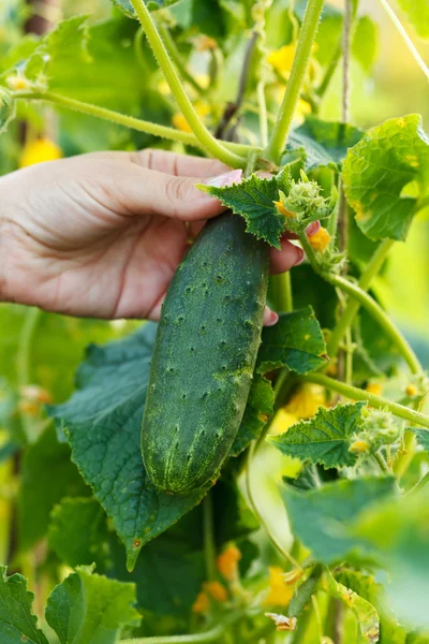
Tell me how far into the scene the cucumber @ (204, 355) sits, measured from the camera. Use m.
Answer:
0.543
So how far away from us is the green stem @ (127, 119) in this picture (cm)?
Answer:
62.0
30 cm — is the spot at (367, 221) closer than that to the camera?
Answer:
No.
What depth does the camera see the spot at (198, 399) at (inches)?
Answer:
21.0
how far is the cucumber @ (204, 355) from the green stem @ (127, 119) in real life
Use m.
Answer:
0.153
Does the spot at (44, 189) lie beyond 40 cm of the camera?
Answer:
Yes.
